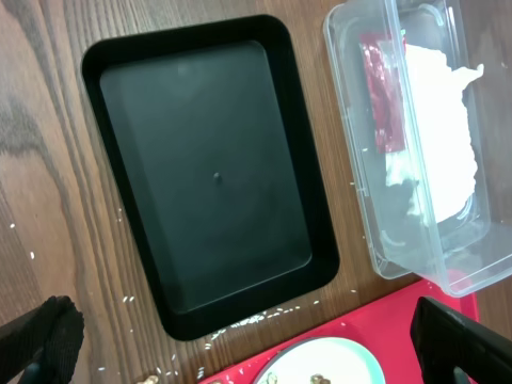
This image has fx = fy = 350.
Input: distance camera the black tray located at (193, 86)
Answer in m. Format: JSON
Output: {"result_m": 0.34}
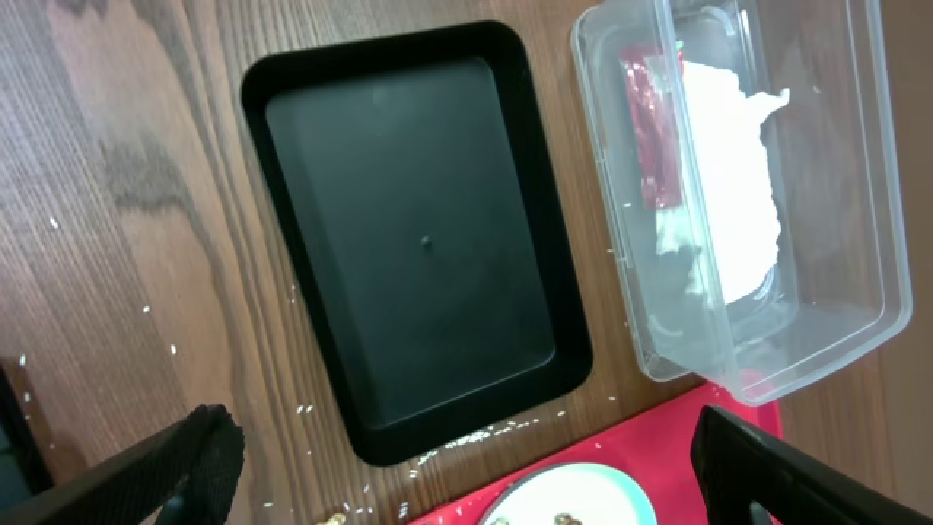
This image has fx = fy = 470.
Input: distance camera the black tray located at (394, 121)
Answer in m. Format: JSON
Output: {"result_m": 0.34}
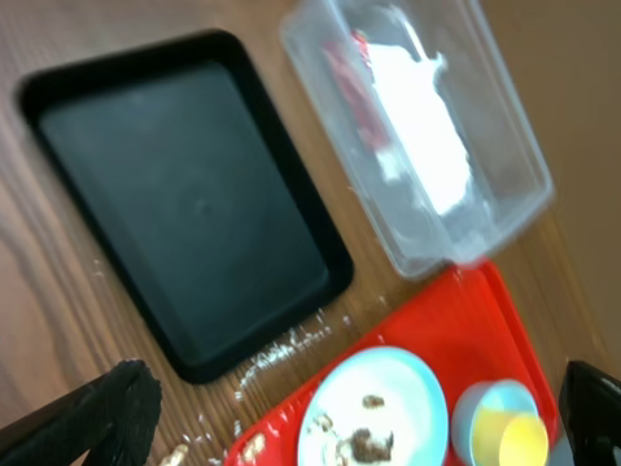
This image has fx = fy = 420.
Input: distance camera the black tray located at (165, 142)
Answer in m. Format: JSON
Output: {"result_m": 0.38}
